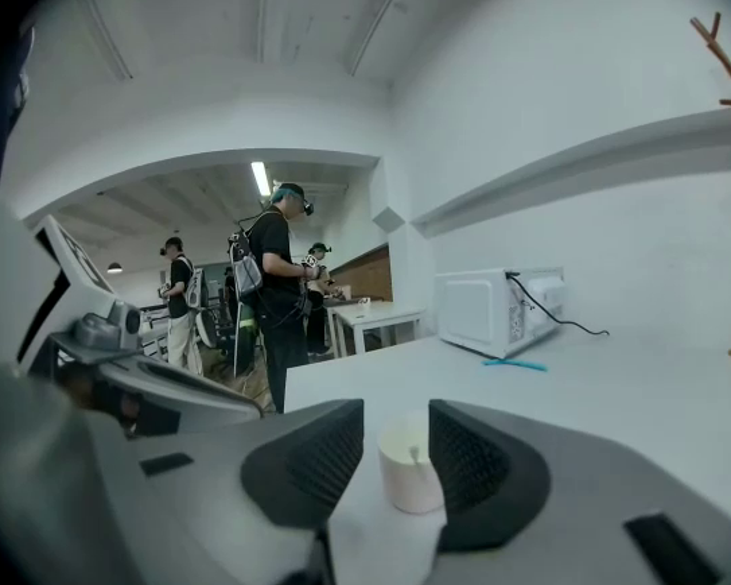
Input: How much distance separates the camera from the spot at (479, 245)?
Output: 1.13 m.
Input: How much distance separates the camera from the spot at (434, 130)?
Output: 1.19 m.
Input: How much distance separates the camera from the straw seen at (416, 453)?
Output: 0.15 m.
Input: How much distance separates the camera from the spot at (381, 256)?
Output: 2.64 m.
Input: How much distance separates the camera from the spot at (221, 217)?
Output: 4.36 m.
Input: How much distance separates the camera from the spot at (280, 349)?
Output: 1.12 m.
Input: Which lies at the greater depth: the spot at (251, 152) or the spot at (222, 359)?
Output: The spot at (222, 359).
